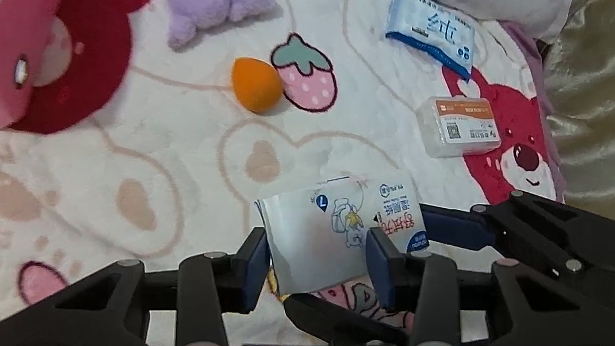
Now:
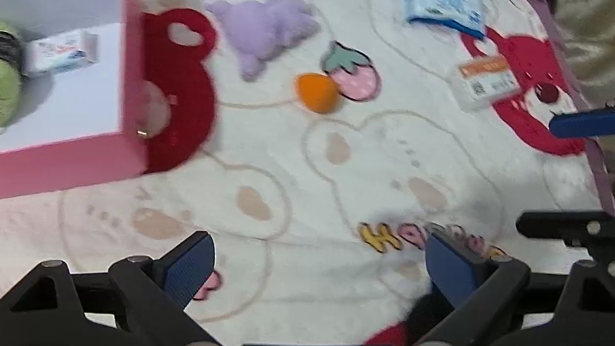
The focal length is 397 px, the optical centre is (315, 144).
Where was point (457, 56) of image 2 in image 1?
[434, 89]
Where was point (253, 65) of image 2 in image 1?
[187, 32]
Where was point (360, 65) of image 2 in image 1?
[318, 68]
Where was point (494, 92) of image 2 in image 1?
[470, 140]
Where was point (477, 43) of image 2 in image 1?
[460, 82]
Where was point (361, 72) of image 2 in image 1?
[316, 77]
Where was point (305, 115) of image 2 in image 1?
[233, 109]
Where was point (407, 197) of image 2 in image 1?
hidden
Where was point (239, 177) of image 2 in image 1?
[127, 165]
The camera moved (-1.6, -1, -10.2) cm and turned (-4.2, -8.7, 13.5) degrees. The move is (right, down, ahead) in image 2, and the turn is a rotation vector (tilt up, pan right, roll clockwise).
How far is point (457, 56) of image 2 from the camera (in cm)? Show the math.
In image 1: (434, 89)
Lens distortion: too large to triangulate
Estimated depth ≈ 50.5 cm
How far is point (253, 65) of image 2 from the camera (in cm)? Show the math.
In image 1: (187, 32)
Lens distortion: too large to triangulate
Estimated depth ≈ 42.9 cm
